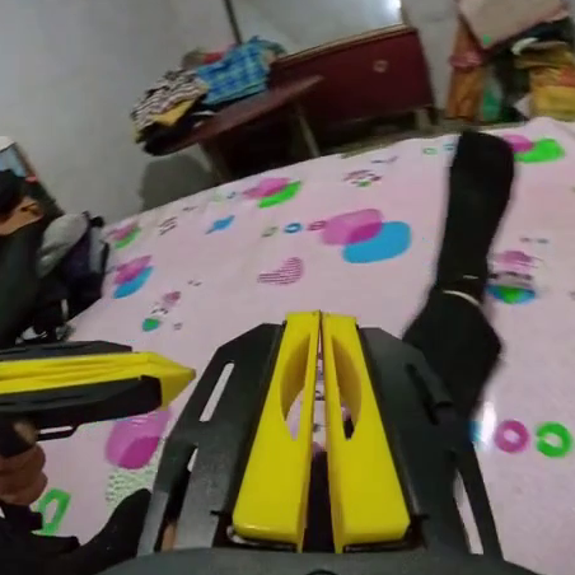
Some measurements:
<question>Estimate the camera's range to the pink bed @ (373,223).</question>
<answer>0.71 m</answer>
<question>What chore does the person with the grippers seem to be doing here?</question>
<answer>Handling or sorting socks</answer>
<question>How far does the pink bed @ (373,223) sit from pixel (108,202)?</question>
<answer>2.58 m</answer>
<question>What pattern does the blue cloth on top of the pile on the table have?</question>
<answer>It has a checked, plaid-like pattern.</answer>
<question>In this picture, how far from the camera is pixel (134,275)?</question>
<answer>1.00 m</answer>
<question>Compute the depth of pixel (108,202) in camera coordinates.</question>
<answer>2.65 m</answer>
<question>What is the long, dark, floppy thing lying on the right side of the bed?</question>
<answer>It looks like a black sock.</answer>
